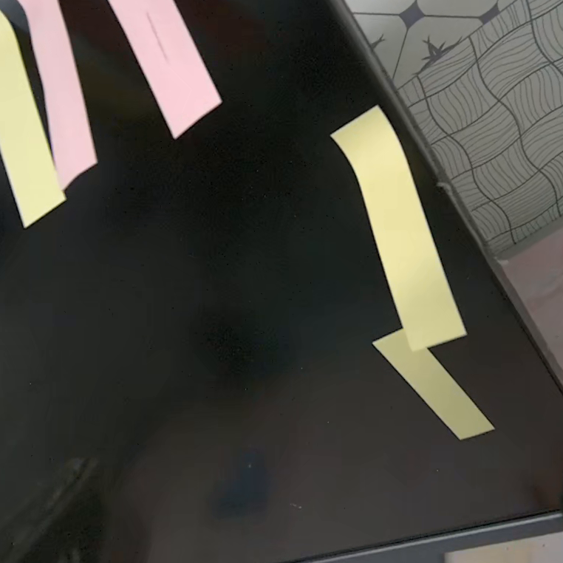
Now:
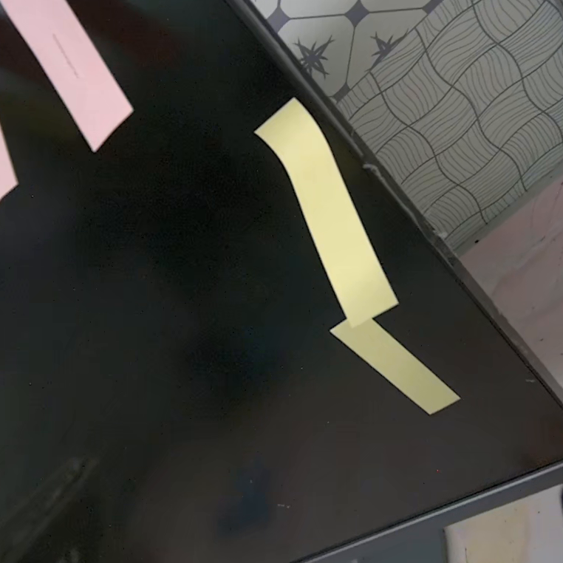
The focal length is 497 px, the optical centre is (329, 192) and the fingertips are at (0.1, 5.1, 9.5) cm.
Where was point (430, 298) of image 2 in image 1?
[481, 325]
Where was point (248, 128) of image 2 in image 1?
[324, 130]
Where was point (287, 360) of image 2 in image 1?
[294, 349]
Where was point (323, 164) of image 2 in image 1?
[399, 177]
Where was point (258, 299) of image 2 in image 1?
[278, 287]
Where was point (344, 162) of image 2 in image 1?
[420, 178]
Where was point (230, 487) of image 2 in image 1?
[227, 468]
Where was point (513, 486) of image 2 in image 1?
[525, 524]
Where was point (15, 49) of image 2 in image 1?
[103, 23]
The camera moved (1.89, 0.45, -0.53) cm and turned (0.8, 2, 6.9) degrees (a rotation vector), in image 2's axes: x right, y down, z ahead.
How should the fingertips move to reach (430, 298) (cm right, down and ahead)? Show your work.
Same point in image 1: (481, 325)
Lens distortion: small
With the camera's turn undone = (481, 325) rotated by (-0.8, -2, -6.9) degrees = (478, 313)
Shift in x = 478 - 430 = 48 px
Pixels from centre = 478 - 329 = 149 px
Depth = (focal length * move right - pixels from centre * move ahead) / shift = (497 * 1.89 - 149 * (-0.53)) / 48 = (939.33 - (-78.97)) / 48 = 1018.3 / 48 = 21.2 cm
Right of the camera ≈ 4.3 cm
Down from the camera ≈ 4.2 cm
From the fingertips = (right, down, depth) - fingertips = (4.3, 4.2, 21.2) - (0.1, 5.1, 9.5) = (4.2, -0.9, 11.7) cm
Between the fingers? no
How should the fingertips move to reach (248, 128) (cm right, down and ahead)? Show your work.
Same point in image 1: (324, 130)
Lens distortion: small
With the camera's turn undone = (324, 130) rotated by (-0.8, -2, -6.9) degrees = (300, 139)
Shift in x = 300 - 248 = 52 px
Pixels from centre = 300 - 329 = -29 px
Depth = (focal length * move right - pixels from centre * move ahead) / shift = (497 * 1.89 - (-29) * (-0.53)) / 52 = (939.33 - 15.37) / 52 = 923.96 / 52 = 17.8 cm
Right of the camera ≈ -2.9 cm
Down from the camera ≈ -2.1 cm
From the fingertips = (right, down, depth) - fingertips = (-2.9, -2.1, 17.8) - (0.1, 5.1, 9.5) = (-3.0, -7.2, 8.3) cm
Between the fingers? no
